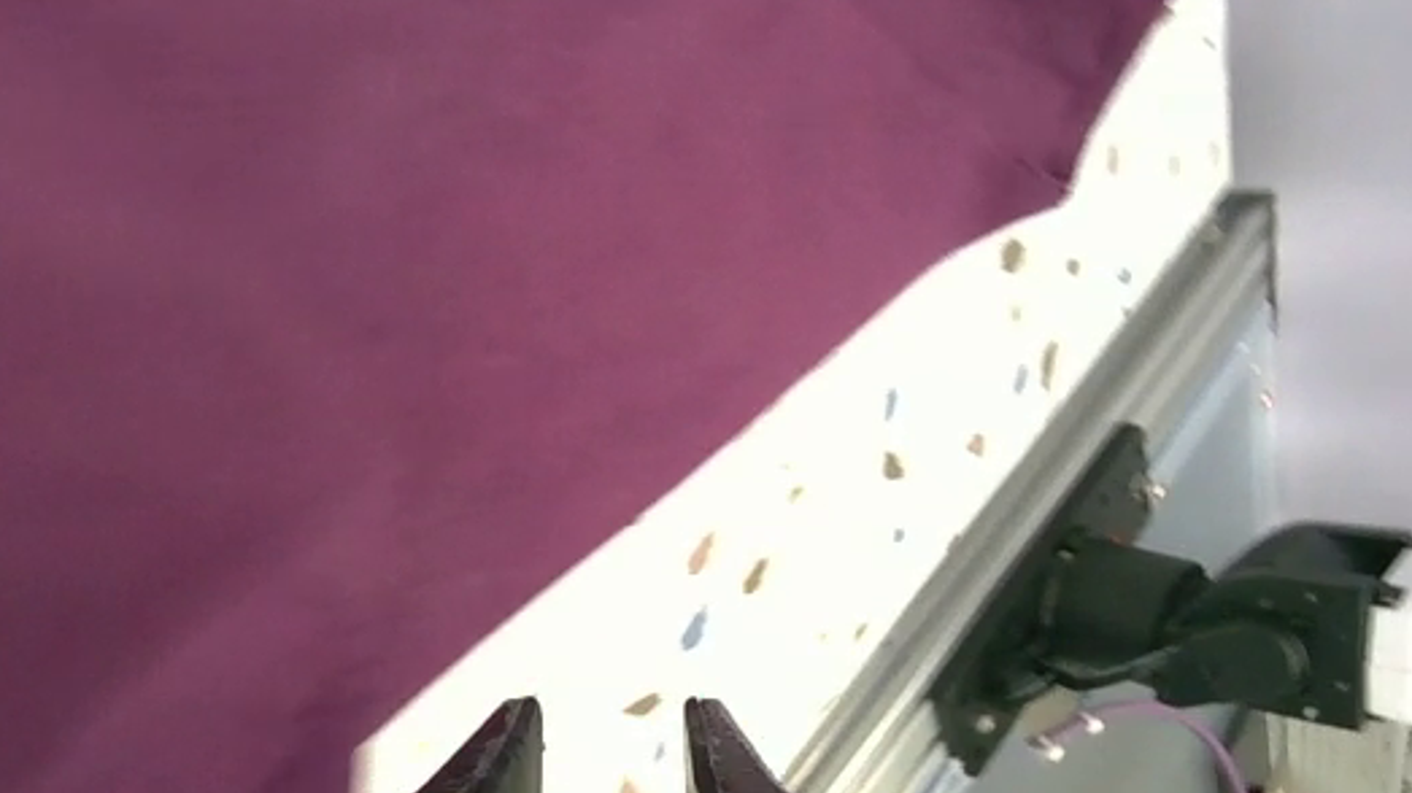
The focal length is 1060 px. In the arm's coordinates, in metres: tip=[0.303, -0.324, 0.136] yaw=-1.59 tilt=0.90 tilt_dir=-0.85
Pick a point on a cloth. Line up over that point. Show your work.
Cloth: at (333, 284)
Going straight down, the gripper lands at: (355, 579)
Gap right in the image ≈ 0.002 m
Gap up in the image ≈ 0.055 m
Image right, in the arm's axes = (cos(yaw), sin(yaw)) = (cos(-1.59), sin(-1.59)) = (-0.019, -1.000)
Image up, in the arm's axes = (-sin(yaw), cos(yaw)) = (1.000, -0.019)
Move = gap right × image right + gap up × image up = 0.002 × (-0.019, -1.000) + 0.055 × (1.000, -0.019) = (0.055, -0.003) m
Target = tip + move = (0.303, -0.324) + (0.055, -0.003) = (0.358, -0.327) m
Length of the move = √(0.055² + (-0.003)²) = 0.055 m
Lined up already (within 0.02 m)? 0.055 ≥ 0.02, so no
